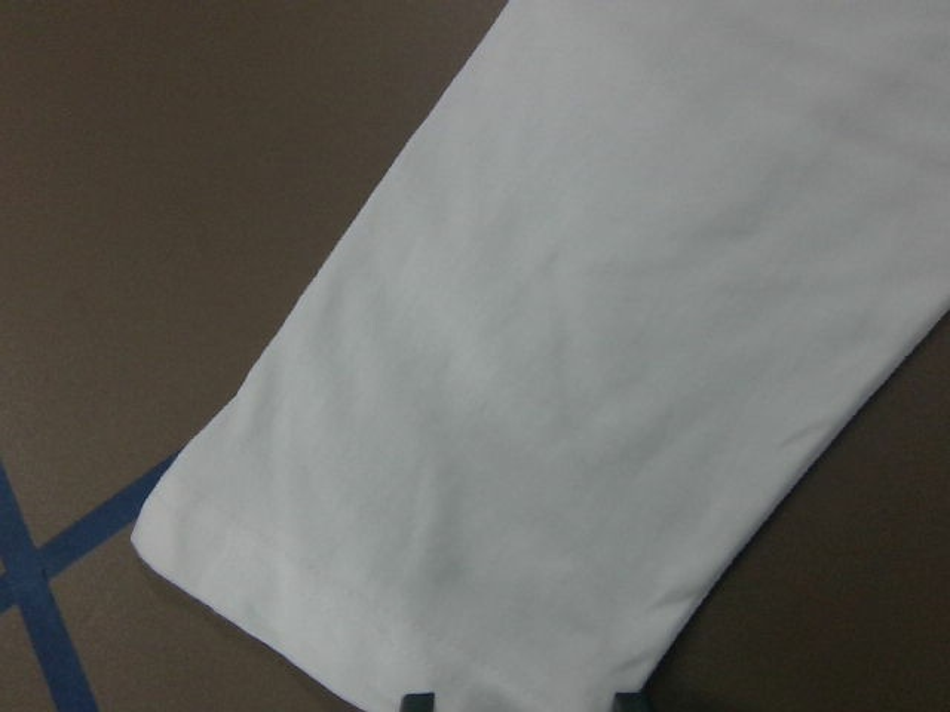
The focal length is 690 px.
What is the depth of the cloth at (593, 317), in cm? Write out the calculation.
Real size ~ 14.4 cm
Edges: (390, 169), (804, 470)
Apparent size = sqrt((804 - 390)**2 + (470 - 169)**2) = 512 px
Distance = focal length * real size / apparent size = 690 * 14.4 / 512 = 19.4 cm
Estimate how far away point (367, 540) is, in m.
0.177
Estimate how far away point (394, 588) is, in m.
0.172
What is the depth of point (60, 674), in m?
0.178
